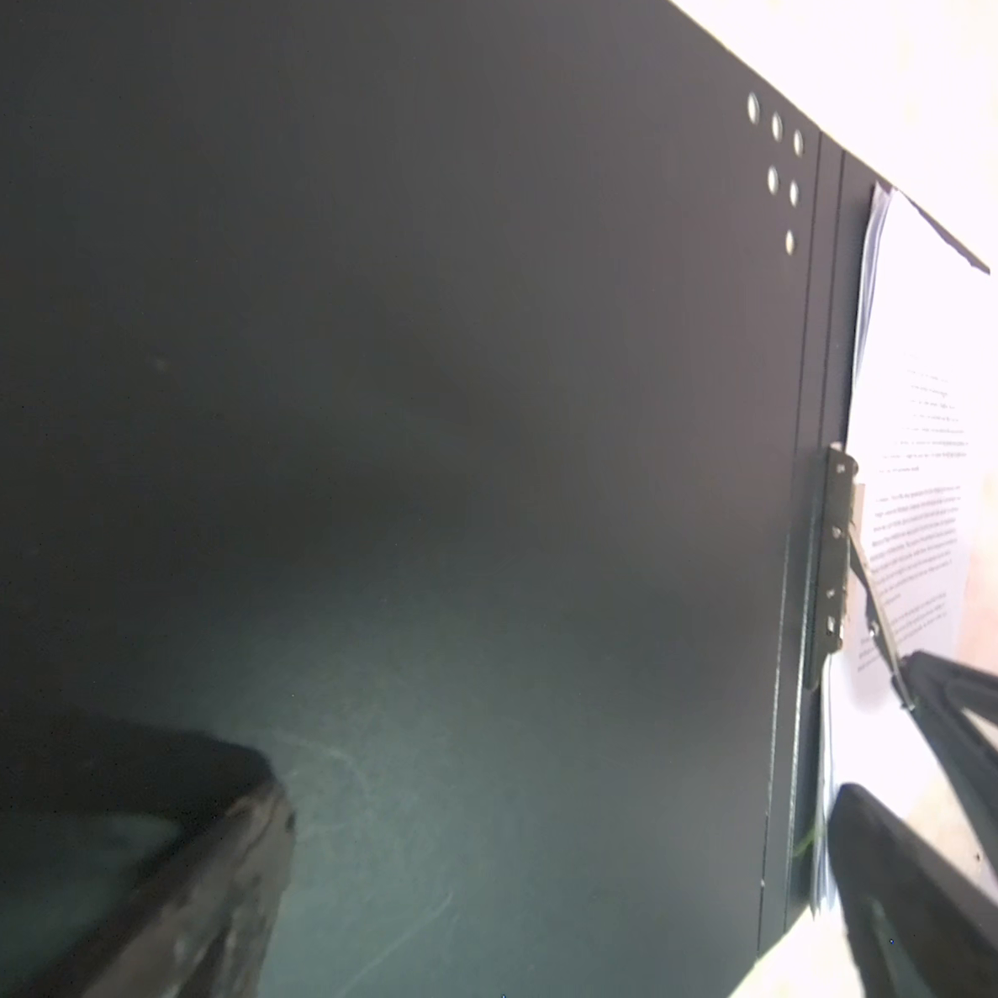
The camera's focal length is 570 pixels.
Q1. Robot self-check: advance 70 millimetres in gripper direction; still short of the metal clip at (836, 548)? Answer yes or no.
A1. yes

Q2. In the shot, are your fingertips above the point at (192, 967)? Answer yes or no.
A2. yes

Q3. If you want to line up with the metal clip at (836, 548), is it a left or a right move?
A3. right

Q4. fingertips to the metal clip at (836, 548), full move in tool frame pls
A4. right: 120 millimetres, then down: 36 millimetres, then forward: 137 millimetres

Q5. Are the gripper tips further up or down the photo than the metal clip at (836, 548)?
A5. down

